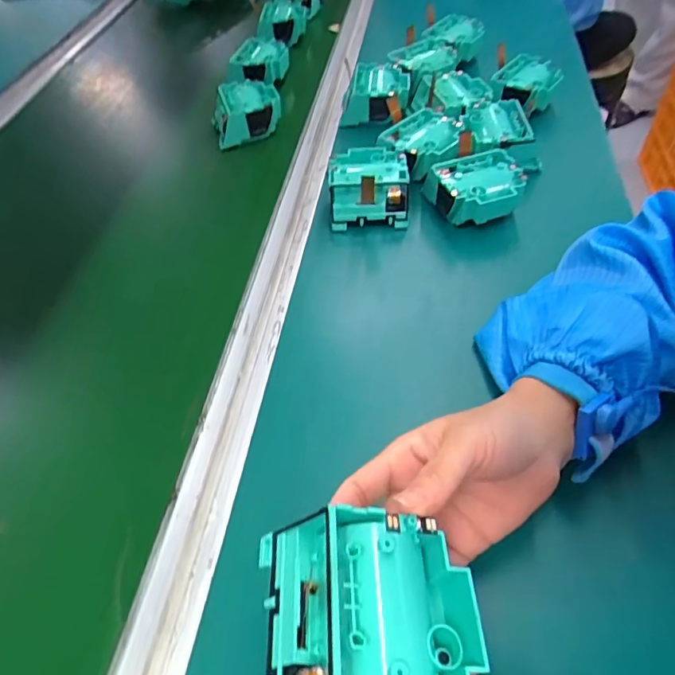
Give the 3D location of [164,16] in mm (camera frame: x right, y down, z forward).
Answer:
(-297, -551, 877)

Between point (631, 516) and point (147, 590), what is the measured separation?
30.5 centimetres

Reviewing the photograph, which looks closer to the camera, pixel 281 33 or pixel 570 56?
pixel 281 33

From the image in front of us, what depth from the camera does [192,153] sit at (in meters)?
1.041

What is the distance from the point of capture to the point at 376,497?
10.10 inches

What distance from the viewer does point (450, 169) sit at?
47.7cm

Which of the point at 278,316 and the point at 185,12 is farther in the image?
the point at 185,12

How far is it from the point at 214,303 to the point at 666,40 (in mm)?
1586

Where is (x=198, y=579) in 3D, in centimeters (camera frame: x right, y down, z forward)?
(-8.1, 14.1, 29.9)

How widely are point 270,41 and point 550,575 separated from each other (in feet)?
2.288

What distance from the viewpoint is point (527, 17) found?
101.3 centimetres

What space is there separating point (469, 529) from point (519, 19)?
43.03 inches

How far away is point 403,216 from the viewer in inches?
18.82

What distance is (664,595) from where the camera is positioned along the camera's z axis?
0.995ft

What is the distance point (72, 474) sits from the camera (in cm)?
112.8

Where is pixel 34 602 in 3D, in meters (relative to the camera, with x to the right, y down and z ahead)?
(-0.609, 0.534, 1.028)

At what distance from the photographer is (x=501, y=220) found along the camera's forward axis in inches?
18.69

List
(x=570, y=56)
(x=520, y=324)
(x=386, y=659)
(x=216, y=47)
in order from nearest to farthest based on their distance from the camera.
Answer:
(x=386, y=659), (x=520, y=324), (x=216, y=47), (x=570, y=56)

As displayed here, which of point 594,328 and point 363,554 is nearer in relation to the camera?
point 363,554

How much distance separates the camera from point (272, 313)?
42.6 cm

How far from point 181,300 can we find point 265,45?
0.670m

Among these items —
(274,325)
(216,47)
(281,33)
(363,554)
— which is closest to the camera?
(363,554)

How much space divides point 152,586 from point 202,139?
0.884 m
